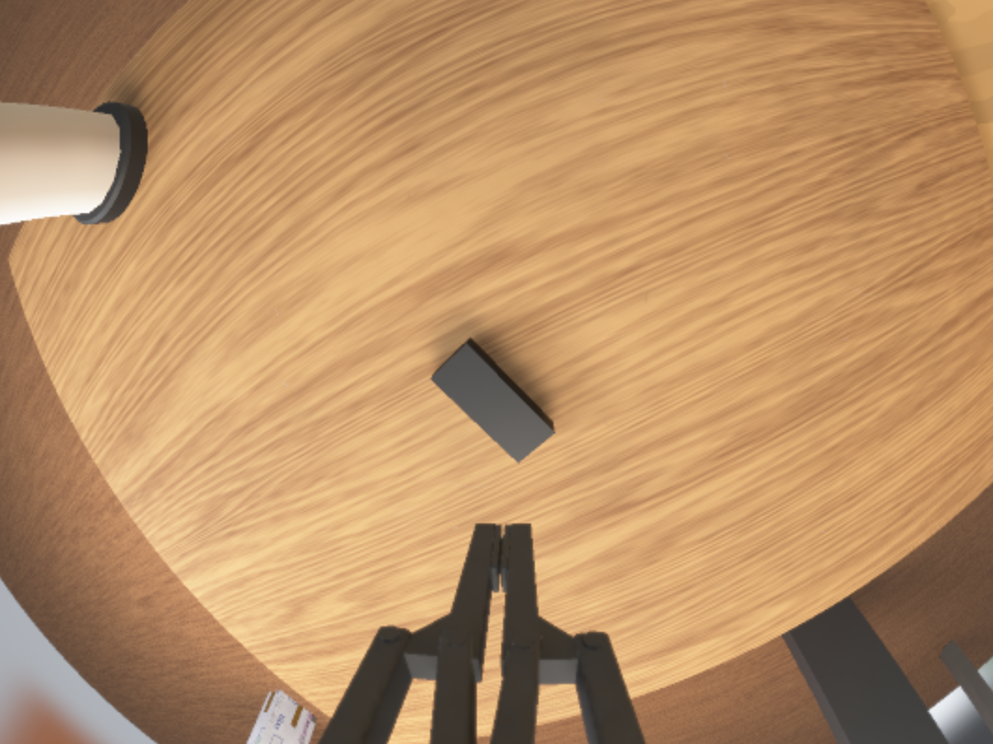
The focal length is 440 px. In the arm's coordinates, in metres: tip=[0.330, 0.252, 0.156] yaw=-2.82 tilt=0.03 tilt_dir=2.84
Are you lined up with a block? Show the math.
Block: at (492, 400)
Spot straight below the gripper: (510, 414)
Error right in the image ~ -0.010 m
Error up in the image ~ 0.009 m
Image right, in the arm's axes = (cos(yaw), sin(yaw)) = (cos(-2.82), sin(-2.82)) = (-0.949, -0.316)
Image up, in the arm's axes = (-sin(yaw), cos(yaw)) = (0.316, -0.949)
Move = error right * image right + error up * image up = -0.010 * (-0.949, -0.316) + 0.009 * (0.316, -0.949) = (0.012, -0.005) m
Target = tip + move = (0.330, 0.252) + (0.012, -0.005) = (0.342, 0.247) m
Distance to move = sqrt(0.012**2 + (-0.005)**2) = 0.013 m
Lined up (within 0.02 m)? 0.013 < 0.02, so yes
